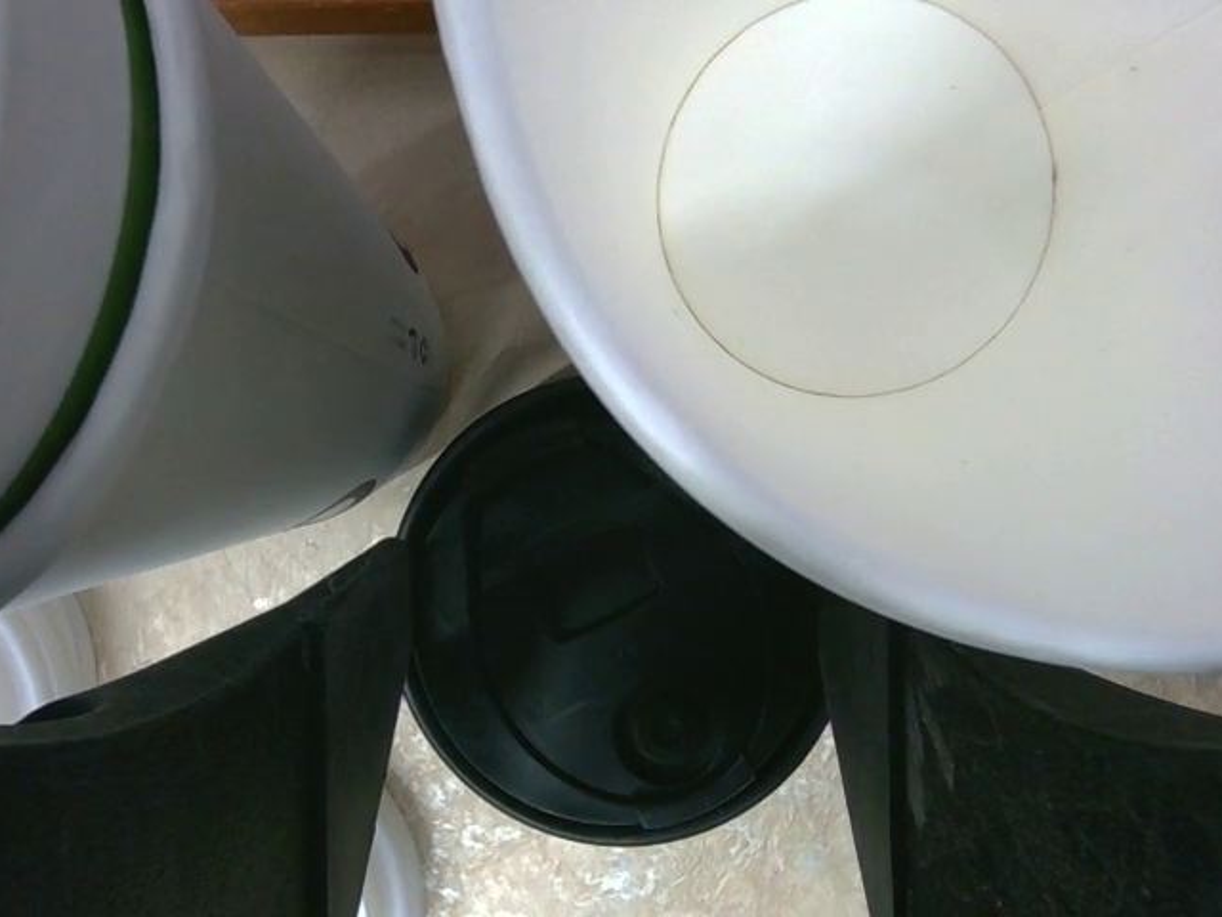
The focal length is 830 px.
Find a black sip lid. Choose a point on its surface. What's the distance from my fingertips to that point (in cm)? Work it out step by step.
Where the fingertips would meet: at (613, 557), depth: about 15.0 cm
Black sip lid: at (619, 717), depth: about 14.4 cm
Forward = object depth - fingertip depth = 14.4 - 15.0 = -0.6 cm
Right of the fingertips: about 0.1 cm
Down from the fingertips: about 2.7 cm
Total distance = sqrt(forward^2 + right^2 + down^2) = sqrt((-0.6)^2 + 0.1^2 + 2.7^2) = 2.8 cm
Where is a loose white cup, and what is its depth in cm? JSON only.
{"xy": [944, 287], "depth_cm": 12.9}
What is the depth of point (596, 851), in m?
0.189
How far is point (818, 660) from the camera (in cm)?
14.3
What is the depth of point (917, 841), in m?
0.094
